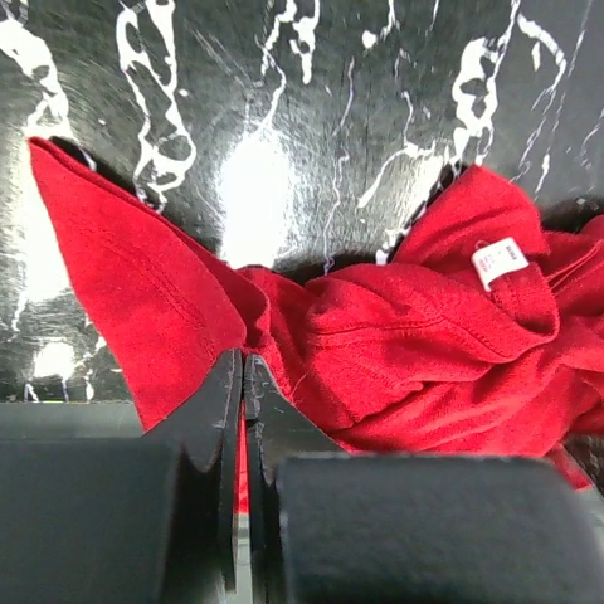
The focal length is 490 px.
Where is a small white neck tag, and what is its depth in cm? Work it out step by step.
Position in the image: (498, 258)
Edge pixels: (479, 273), (520, 249)
Size in the image = √((520 - 479)² + (273 - 249)²) = 48 px
True size ≈ 2.3 cm
Distance = focal length × true size / size in the image = 490 × 2.3 / 48 = 23.5 cm
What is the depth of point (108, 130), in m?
0.23
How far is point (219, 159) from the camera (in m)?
0.24
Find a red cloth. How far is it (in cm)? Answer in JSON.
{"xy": [398, 355], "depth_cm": 22.5}
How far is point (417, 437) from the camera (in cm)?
25.6
